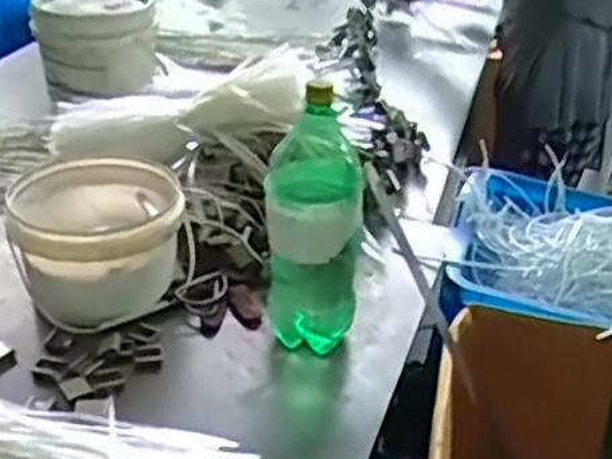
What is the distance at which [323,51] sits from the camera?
7.457ft

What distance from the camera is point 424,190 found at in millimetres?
1601

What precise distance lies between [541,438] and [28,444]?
65.9 centimetres

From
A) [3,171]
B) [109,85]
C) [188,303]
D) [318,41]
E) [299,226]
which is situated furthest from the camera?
[318,41]

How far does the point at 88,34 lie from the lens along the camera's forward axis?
5.588 feet

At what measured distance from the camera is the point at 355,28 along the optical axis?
2.252 metres

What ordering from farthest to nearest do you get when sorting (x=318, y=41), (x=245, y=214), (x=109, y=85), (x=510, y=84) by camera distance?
(x=510, y=84)
(x=318, y=41)
(x=109, y=85)
(x=245, y=214)

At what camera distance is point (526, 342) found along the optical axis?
112.5 centimetres

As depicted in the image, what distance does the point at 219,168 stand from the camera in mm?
1396

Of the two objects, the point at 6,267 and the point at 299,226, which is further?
the point at 6,267

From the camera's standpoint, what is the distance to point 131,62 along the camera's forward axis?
5.560 feet

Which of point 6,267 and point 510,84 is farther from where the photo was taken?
point 510,84

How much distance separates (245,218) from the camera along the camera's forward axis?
1294 mm

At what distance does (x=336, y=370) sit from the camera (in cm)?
107.3

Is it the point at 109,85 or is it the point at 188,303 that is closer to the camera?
the point at 188,303

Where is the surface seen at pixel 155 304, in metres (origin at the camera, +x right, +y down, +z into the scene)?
(-0.191, 0.096, 1.134)

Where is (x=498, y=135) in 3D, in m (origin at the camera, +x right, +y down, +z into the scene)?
(0.587, -0.287, 2.668)

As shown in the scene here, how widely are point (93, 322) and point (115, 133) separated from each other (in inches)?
16.74

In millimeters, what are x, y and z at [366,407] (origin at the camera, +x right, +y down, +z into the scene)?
(70, 205, 1018)

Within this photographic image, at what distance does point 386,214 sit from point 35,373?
44.7 centimetres

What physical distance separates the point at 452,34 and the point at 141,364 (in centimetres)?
205.4

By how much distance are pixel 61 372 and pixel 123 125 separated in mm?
514

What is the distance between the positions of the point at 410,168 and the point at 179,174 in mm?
447
